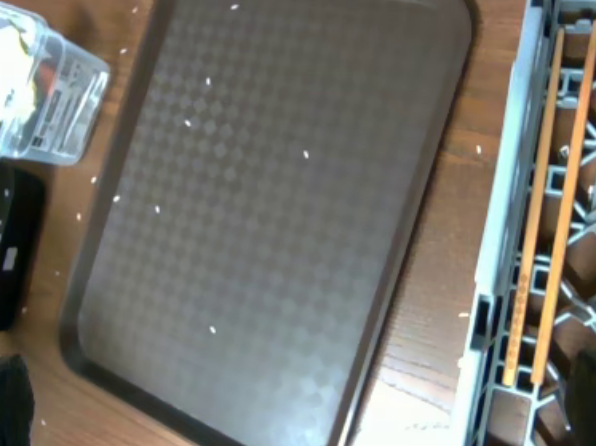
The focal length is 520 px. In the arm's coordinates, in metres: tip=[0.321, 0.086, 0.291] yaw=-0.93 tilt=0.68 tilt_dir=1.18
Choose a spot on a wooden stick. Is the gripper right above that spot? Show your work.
Wooden stick: at (561, 234)
Spot straight below the gripper: (466, 314)
Offset right in the image ≈ 0.063 m
Offset up in the image ≈ 0.053 m
Image right, in the arm's axes = (cos(yaw), sin(yaw)) = (cos(-0.93), sin(-0.93)) = (0.598, -0.802)
Image up, in the arm's axes = (-sin(yaw), cos(yaw)) = (0.802, 0.598)
Move = offset right · image right + offset up · image up = 0.063 · (0.598, -0.802) + 0.053 · (0.802, 0.598) = (0.080, -0.019) m
Target = tip + move = (0.321, 0.086) + (0.080, -0.019) = (0.401, 0.067) m
Distance to move = √(0.080² + (-0.019)²) = 0.082 m
Lined up (within 0.02 m)? 0.082 ≥ 0.02, so no
